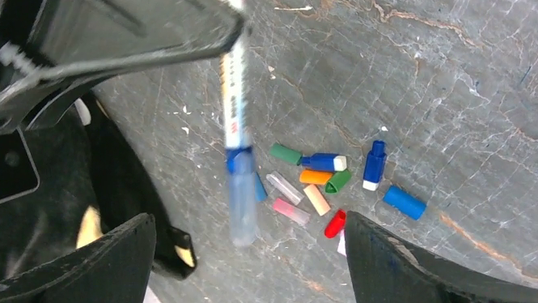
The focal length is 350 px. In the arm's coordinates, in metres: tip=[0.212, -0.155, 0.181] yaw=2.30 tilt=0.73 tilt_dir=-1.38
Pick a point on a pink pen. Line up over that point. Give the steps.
Pink pen: at (282, 206)
Spot straight below the gripper: (385, 110)
Error right in the picture ≈ -0.081 m
Error up in the picture ≈ -0.117 m
Picture right, in the arm's axes = (cos(yaw), sin(yaw)) = (cos(2.30), sin(2.30)) = (-0.666, 0.746)
Picture up, in the arm's axes = (-sin(yaw), cos(yaw)) = (-0.746, -0.666)
Move = error right × picture right + error up × picture up = -0.081 × (-0.666, 0.746) + (-0.117) × (-0.746, -0.666) = (0.141, 0.017) m
Goal = tip + move = (0.212, -0.155) + (0.141, 0.017) = (0.353, -0.138) m
Length of the move = √(0.141² + 0.017²) = 0.142 m
Lined up before moving (within 0.02 m)? 0.142 ≥ 0.02, so no
